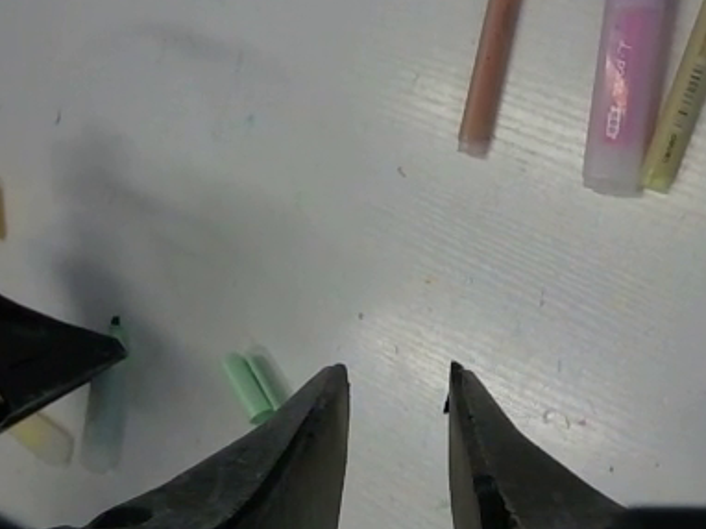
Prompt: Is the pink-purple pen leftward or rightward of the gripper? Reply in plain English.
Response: That's right.

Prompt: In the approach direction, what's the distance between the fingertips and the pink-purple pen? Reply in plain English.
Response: About 16.5 centimeters, forward only.

